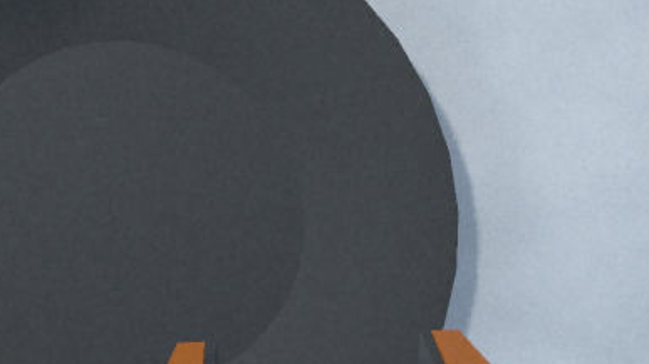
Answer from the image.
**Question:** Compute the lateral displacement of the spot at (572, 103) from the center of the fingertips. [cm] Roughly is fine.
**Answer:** Measured left/right from the fingertips, the spot at (572, 103) sits 9 centimeters to the right.

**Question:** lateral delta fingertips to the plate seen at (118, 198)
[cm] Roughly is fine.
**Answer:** Measured left/right from the fingertips, the plate seen at (118, 198) sits 5 centimeters to the left.

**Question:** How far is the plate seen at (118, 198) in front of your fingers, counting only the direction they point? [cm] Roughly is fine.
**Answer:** The approach depth from the fingertips to the plate seen at (118, 198) is about 11 centimeters.

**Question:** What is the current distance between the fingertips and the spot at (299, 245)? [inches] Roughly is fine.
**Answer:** Distance from the claw tips to the spot at (299, 245) is estimated at 4 inches.

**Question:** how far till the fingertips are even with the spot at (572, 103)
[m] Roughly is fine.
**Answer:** Moving straight along its axis, the tool tip reaches the level of the spot at (572, 103) after 0.11 meters.

